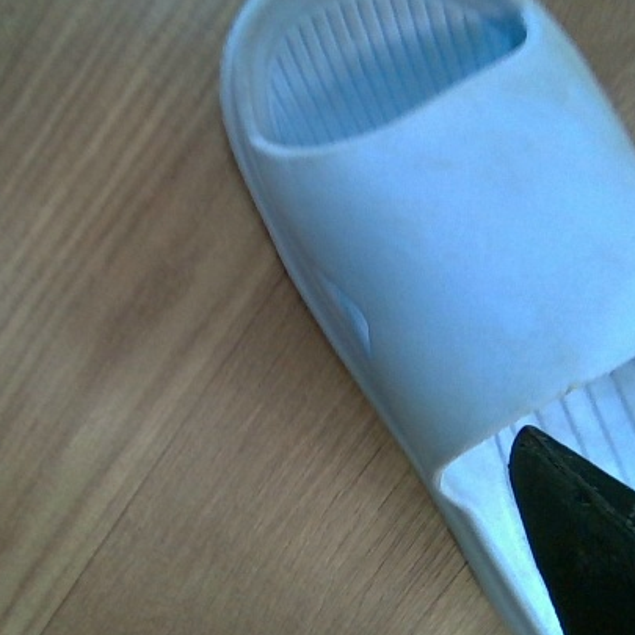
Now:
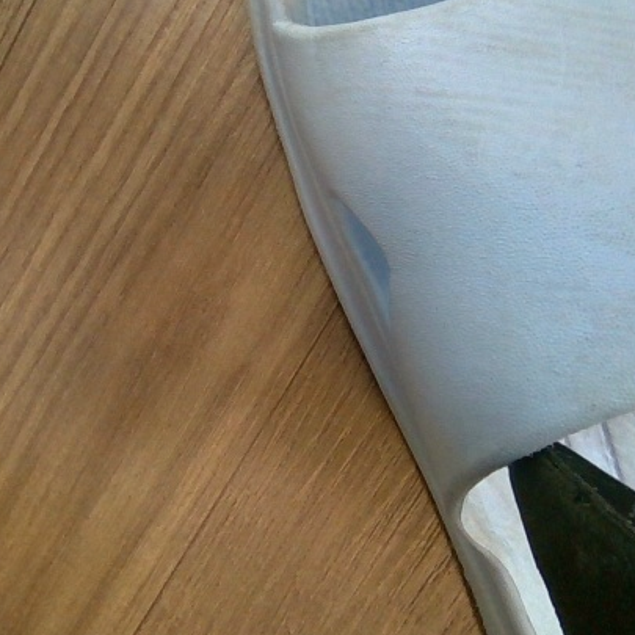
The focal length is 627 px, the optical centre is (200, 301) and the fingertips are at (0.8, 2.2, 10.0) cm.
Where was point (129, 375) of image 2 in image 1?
[109, 329]
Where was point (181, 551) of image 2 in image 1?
[145, 473]
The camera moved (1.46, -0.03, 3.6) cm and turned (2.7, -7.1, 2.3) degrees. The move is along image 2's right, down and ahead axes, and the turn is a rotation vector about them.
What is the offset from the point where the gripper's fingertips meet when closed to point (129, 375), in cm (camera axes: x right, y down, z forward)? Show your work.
Same point in image 1: (109, 329)
Lens distortion: small
Corrected for the turn = (109, 329) rotated by (-2.7, 7.1, -2.3) degrees = (189, 360)
Shift in x = 189 − 129 = 60 px
Pixels from centre = 189 − 200 = -11 px
Depth = (focal length × move right − pixels from centre × move ahead) / shift = (627 × 1.46 − (-11) × 3.6) / 60 = (915.42 − (-39.6)) / 60 = 955.02 / 60 = 15.9 cm
Right of the camera = (x − centre x) × depth / focal length = (129 − 200) × 15.9 / 627 = -1.8 cm
Down from the camera = (y − centre y) × depth / focal length = (375 − 301) × 15.9 / 627 = 1.9 cm
From the fingertips = (right, down, depth) − fingertips = (-1.8, 1.9, 15.9) − (0.8, 2.2, 10.0) = (-2.6, -0.3, 5.9) cm
Would closing now pinch that exact spot? no
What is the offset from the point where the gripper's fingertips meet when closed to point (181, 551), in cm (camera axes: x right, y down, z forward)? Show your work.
Same point in image 1: (145, 473)
Lens distortion: small
Corrected for the turn = (145, 473) rotated by (-2.7, 7.1, -2.3) degrees = (230, 505)
Shift in x = 230 − 181 = 49 px
Pixels from centre = 230 − 200 = 30 px
Depth = (focal length × move right − pixels from centre × move ahead) / shift = (627 × 1.46 − 30 × 3.6) / 49 = (915.42 − 108) / 49 = 807.42 / 49 = 16.5 cm
Right of the camera = (x − centre x) × depth / focal length = (181 − 200) × 16.5 / 627 = -0.5 cm
Down from the camera = (y − centre y) × depth / focal length = (551 − 301) × 16.5 / 627 = 6.6 cm
From the fingertips = (right, down, depth) − fingertips = (-0.5, 6.6, 16.5) − (0.8, 2.2, 10.0) = (-1.3, 4.4, 6.5) cm
Would closing now pinch that exact spot? no
